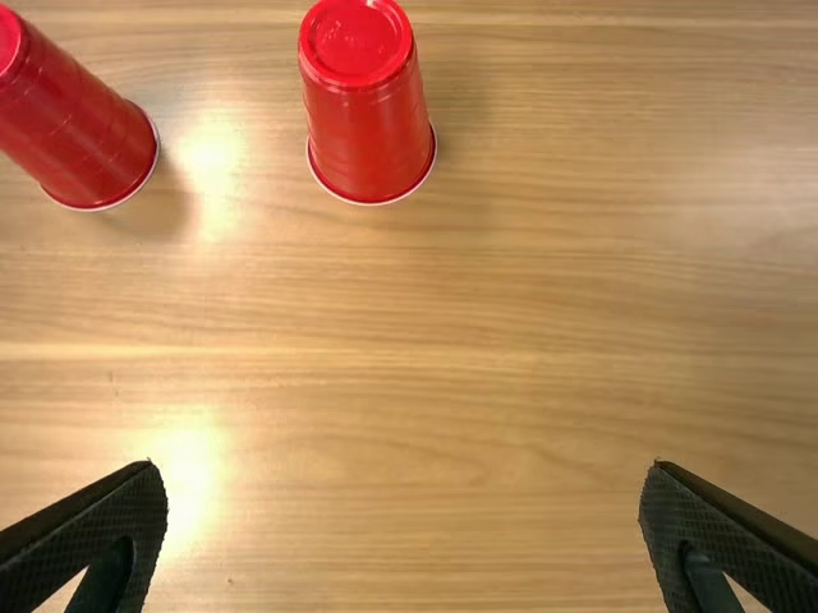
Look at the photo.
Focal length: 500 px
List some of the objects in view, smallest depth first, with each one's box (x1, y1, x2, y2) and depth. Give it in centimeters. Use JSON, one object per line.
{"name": "red plastic cup", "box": [298, 0, 437, 206], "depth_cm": 29.8}
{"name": "red plastic cup", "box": [0, 4, 158, 211], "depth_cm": 32.5}

